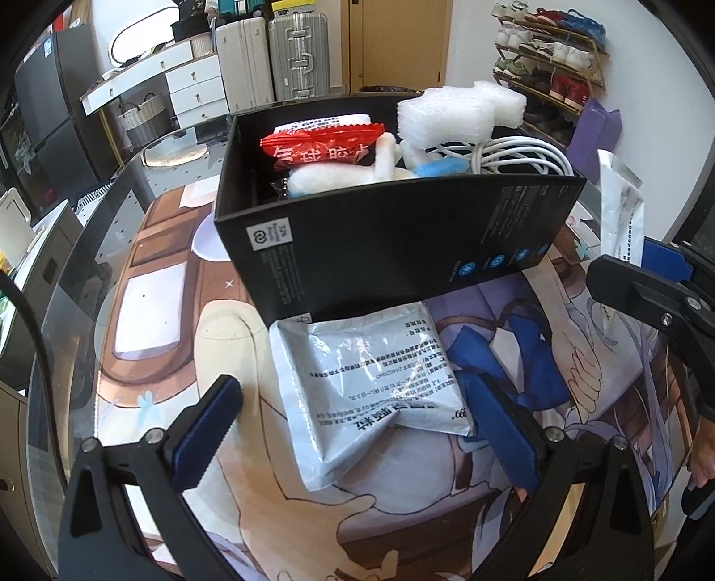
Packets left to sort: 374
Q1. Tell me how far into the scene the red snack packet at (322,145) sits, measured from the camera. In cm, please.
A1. 12.2 centimeters

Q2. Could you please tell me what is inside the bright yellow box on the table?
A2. The box on the table is actually black, and it holds a red packet, a white cable and some other items.

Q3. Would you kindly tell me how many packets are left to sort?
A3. There are 374 packets left to sort.

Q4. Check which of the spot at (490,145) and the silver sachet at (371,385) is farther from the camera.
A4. the spot at (490,145)

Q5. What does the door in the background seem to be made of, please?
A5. Wood, by the look of it.

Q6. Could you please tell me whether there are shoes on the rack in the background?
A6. Yes, there are several shoes on the rack.

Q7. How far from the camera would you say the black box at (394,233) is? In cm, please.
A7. 9.6 centimeters

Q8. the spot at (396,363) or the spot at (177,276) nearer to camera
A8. the spot at (396,363)

